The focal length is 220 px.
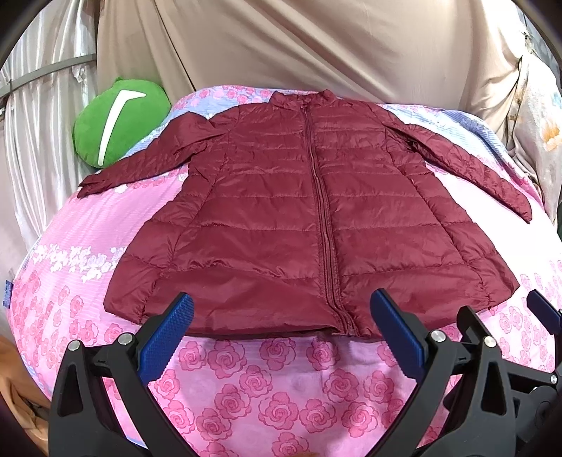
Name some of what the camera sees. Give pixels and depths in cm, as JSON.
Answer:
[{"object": "maroon puffer jacket", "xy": [309, 224], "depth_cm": 25.4}, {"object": "rose-print bed", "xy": [273, 387], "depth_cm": 15.5}]

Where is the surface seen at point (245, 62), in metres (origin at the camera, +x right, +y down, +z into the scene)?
(-0.102, -0.509, 0.492)

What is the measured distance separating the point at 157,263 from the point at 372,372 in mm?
260

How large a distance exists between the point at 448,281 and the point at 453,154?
1.387ft

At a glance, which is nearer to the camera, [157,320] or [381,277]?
[157,320]

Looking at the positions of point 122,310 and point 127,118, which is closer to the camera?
point 122,310

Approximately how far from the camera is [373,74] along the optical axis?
47.7cm

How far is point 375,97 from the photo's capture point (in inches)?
21.67

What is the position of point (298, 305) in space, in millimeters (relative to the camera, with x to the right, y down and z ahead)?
(16, 62, 177)

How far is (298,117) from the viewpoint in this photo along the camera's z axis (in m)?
0.456

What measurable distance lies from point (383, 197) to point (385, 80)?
1.632 ft

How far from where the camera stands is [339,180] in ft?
1.051

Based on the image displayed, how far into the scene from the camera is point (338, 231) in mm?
245

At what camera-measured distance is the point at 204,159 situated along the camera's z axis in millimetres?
396

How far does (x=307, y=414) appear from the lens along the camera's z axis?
0.134 m

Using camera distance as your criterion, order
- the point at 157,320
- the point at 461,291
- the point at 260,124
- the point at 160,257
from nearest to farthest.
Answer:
the point at 157,320
the point at 461,291
the point at 160,257
the point at 260,124

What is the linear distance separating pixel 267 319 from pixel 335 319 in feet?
0.187

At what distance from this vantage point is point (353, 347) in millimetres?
174
